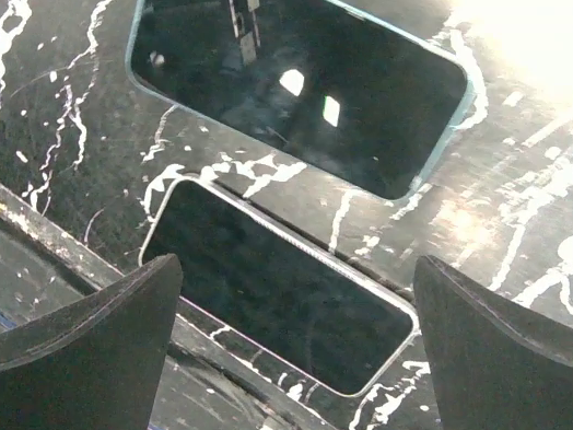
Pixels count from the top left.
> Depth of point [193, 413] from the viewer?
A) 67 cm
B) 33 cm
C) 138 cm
B
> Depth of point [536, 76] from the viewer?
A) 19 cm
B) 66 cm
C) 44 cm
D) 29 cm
A
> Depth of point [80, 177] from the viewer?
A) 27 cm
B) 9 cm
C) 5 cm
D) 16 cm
A
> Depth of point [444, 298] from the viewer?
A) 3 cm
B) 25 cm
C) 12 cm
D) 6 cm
C
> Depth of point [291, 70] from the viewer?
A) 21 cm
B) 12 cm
A
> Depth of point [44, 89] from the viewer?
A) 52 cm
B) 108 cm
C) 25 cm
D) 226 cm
C
